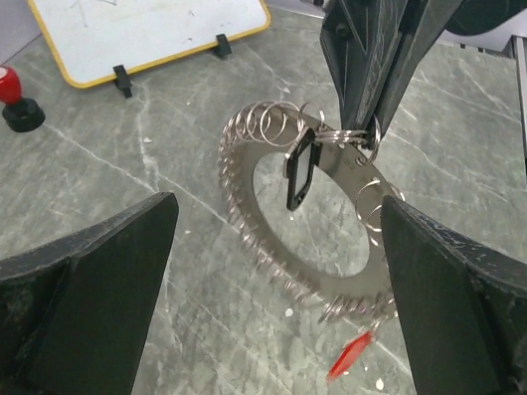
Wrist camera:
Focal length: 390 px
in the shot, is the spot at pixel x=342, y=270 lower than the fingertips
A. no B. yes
B. yes
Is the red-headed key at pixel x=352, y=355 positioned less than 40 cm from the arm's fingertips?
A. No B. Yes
B. Yes
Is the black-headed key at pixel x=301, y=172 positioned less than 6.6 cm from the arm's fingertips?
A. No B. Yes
B. Yes
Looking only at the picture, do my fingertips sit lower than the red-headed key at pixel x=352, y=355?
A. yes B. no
B. no
